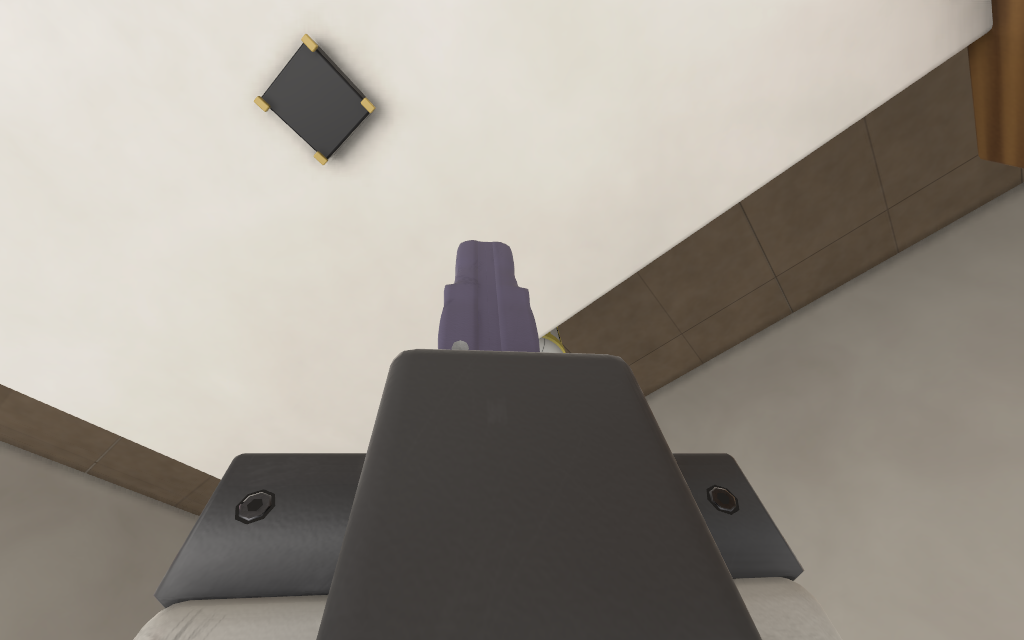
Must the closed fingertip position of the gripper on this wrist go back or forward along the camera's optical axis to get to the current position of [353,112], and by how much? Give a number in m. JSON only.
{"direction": "forward", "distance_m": 0.148}

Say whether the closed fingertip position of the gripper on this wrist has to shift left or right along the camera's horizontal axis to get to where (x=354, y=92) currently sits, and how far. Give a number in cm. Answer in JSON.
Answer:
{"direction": "left", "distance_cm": 11.0}

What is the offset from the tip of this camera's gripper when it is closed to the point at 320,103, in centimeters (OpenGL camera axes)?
(-13.7, 14.3, -14.3)

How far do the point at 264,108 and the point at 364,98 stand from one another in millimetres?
77

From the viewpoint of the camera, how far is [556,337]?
76.0 centimetres

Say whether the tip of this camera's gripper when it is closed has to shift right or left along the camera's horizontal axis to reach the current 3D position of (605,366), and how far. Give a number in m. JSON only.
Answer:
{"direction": "right", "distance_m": 0.024}

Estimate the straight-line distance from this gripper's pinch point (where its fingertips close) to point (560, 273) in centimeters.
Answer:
26.7

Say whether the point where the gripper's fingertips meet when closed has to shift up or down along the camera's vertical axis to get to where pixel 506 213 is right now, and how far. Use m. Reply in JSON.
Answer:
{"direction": "up", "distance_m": 0.077}

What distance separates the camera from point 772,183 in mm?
1184

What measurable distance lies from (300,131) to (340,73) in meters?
0.06

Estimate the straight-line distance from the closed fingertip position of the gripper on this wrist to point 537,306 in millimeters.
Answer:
283

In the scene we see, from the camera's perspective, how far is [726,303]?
1.42m

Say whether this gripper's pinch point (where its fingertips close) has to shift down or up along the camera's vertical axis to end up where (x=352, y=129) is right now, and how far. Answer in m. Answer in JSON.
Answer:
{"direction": "up", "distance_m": 0.129}

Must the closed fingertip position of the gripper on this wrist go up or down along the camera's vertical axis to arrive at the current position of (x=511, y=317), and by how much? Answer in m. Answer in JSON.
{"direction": "down", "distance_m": 0.024}

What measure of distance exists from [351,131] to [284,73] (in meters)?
0.06

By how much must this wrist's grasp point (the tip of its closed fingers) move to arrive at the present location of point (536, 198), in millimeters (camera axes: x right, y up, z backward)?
(35, 90, -211)

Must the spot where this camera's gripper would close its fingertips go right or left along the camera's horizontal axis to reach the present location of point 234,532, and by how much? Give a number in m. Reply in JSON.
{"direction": "left", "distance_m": 0.023}

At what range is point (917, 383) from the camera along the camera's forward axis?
1.09 metres

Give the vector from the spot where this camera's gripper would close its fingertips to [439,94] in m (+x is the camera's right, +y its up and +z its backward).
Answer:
(-0.047, 0.158, -0.158)

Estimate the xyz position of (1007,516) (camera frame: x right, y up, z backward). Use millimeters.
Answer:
(1059, -420, -852)
